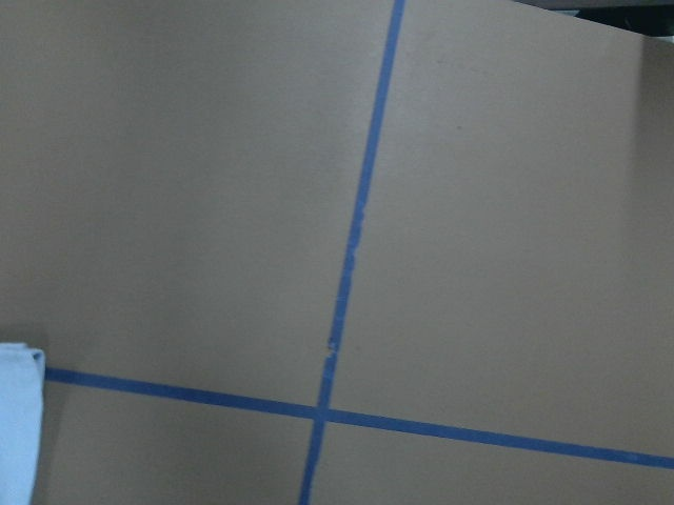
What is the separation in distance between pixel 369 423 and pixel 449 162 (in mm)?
236

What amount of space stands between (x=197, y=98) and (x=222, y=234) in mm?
118

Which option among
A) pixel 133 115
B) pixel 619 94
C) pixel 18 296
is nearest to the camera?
pixel 18 296

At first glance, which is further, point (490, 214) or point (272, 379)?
point (490, 214)

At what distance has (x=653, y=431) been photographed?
0.433 meters

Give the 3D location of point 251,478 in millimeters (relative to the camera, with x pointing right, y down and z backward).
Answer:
(-68, 178, -381)

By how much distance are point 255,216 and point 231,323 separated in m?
0.090

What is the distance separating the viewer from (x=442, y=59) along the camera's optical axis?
17.62 inches

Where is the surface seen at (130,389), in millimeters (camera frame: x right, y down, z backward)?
(-161, 108, -377)

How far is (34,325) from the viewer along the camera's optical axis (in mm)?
373

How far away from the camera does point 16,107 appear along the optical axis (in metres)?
0.390

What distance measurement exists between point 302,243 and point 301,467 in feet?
0.592

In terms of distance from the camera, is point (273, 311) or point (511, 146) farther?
point (511, 146)

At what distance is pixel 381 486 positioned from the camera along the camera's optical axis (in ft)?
1.294

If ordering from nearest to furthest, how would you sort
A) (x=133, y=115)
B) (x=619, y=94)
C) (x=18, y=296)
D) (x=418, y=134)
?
(x=18, y=296) < (x=133, y=115) < (x=418, y=134) < (x=619, y=94)

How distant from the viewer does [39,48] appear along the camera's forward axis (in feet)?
1.307

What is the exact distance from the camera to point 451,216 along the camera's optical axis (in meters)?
0.430

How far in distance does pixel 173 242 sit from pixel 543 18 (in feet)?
1.321

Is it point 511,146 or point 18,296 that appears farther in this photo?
point 511,146

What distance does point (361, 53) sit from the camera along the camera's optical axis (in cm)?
43.7

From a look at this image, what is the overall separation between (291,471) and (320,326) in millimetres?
116

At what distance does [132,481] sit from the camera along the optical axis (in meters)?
0.369

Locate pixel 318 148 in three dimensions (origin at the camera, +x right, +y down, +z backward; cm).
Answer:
(-1.7, -8.8, -42.1)
